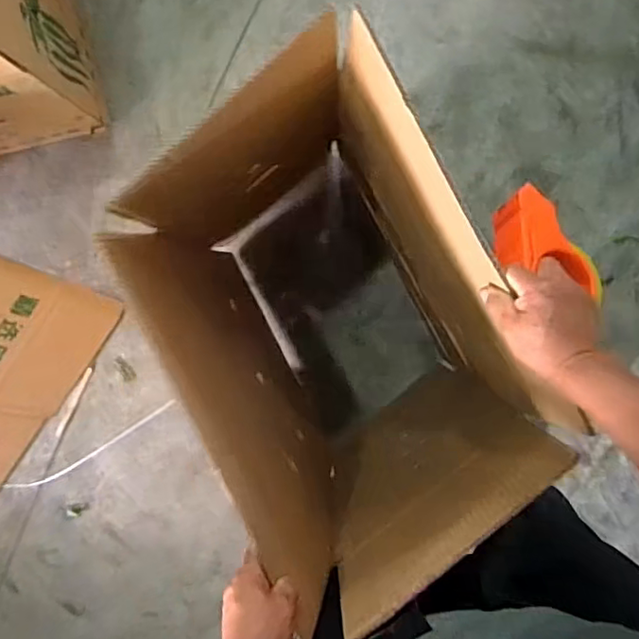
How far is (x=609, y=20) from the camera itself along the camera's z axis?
130.2 cm

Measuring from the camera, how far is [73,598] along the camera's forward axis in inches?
55.92

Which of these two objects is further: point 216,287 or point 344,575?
point 216,287

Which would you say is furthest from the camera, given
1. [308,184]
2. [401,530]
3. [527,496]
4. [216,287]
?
[308,184]

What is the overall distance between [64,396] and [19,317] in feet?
0.878

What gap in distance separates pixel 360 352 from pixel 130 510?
669 mm

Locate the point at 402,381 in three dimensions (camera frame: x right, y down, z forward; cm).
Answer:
(18.9, 14.2, 134.5)

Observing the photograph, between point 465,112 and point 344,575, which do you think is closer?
point 344,575

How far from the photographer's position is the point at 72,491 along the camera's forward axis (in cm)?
139.1

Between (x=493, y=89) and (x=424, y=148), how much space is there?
823mm

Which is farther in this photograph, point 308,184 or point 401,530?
point 308,184

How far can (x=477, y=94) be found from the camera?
129.6 cm

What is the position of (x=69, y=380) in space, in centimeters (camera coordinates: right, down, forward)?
(-57.0, 13.8, 132.3)

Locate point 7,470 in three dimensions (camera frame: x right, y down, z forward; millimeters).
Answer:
(-731, 352, 1361)

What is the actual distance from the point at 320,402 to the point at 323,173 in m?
0.523

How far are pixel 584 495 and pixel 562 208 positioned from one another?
0.673m

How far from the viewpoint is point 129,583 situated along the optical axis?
1.436m

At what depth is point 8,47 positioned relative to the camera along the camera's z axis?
87.8 cm

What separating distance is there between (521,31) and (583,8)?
0.552 ft

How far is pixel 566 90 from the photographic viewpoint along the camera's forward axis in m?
1.301

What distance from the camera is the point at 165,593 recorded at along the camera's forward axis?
143.8cm

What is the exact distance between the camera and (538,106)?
1308 mm

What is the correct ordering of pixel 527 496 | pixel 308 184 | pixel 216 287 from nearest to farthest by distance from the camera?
1. pixel 527 496
2. pixel 216 287
3. pixel 308 184
